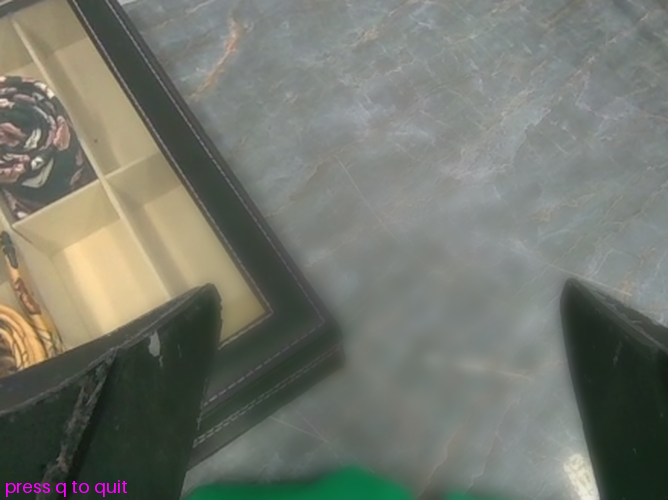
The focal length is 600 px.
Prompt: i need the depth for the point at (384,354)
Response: approximately 370 millimeters

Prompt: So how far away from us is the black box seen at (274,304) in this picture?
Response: approximately 306 millimeters

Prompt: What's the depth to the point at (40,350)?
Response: approximately 313 millimeters

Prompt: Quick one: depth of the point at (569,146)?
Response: approximately 420 millimeters

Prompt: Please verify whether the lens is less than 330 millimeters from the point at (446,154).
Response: no

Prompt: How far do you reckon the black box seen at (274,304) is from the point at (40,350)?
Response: approximately 118 millimeters

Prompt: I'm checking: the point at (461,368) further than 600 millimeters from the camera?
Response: no

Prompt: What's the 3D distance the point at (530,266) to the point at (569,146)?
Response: approximately 103 millimeters

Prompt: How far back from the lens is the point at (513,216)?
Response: approximately 401 millimeters

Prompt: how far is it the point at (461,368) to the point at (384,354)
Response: approximately 48 millimeters

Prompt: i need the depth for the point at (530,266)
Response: approximately 386 millimeters

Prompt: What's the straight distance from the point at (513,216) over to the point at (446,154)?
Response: approximately 67 millimeters

